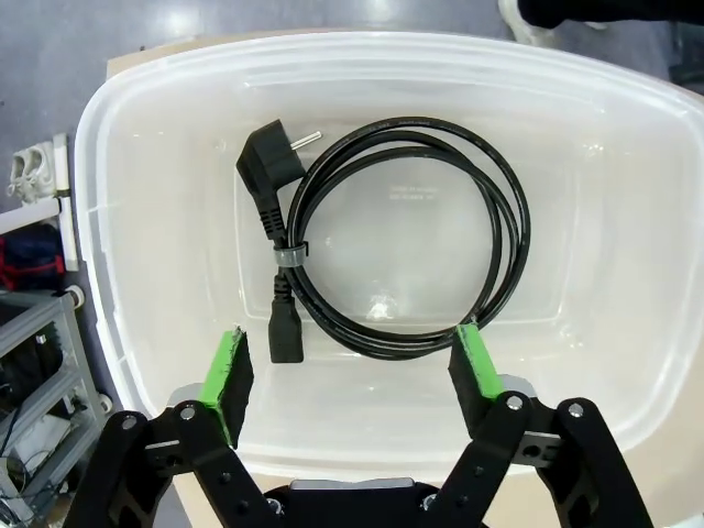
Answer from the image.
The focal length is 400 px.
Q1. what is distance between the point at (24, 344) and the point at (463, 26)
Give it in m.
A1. around 1.710m

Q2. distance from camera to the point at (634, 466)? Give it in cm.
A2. around 34.5cm

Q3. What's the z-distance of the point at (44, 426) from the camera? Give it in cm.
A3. around 124.4cm

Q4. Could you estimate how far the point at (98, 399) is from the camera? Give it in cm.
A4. around 135.5cm

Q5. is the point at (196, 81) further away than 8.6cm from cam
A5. yes

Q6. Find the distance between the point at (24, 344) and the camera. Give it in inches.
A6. around 39.9in

